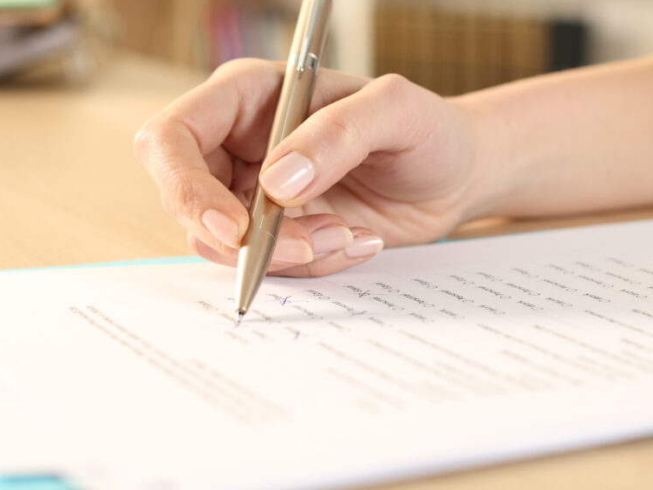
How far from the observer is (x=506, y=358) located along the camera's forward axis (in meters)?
0.47

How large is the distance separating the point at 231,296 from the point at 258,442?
185mm

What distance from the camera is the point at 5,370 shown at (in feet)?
1.51

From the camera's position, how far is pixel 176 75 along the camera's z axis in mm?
1441

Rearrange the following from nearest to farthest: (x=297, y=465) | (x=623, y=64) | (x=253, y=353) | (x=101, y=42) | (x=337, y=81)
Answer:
(x=297, y=465) → (x=253, y=353) → (x=337, y=81) → (x=623, y=64) → (x=101, y=42)

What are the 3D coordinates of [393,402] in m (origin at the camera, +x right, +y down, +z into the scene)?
(0.02, 0.05, 0.42)

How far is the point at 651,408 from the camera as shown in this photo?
0.42 meters

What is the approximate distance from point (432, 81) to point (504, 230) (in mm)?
2463

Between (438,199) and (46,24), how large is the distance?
0.70 m

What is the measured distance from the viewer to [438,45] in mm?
3087

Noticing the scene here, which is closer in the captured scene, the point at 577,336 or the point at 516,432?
the point at 516,432

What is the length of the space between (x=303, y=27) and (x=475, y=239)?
6.0 inches

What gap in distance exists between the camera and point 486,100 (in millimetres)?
756

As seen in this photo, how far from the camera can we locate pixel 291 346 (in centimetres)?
49

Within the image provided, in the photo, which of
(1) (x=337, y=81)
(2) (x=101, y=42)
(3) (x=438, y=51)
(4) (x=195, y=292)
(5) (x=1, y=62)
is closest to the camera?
(4) (x=195, y=292)

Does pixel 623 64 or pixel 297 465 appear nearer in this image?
pixel 297 465

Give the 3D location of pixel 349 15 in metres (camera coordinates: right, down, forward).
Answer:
(0.06, -0.60, 3.29)

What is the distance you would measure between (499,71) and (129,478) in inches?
107

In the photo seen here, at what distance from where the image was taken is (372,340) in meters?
0.50

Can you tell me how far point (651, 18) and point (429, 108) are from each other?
2.53 meters

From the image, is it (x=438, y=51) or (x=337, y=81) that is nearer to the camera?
(x=337, y=81)

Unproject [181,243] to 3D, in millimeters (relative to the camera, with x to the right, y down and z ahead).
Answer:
(-80, -1, 699)

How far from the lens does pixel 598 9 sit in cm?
313
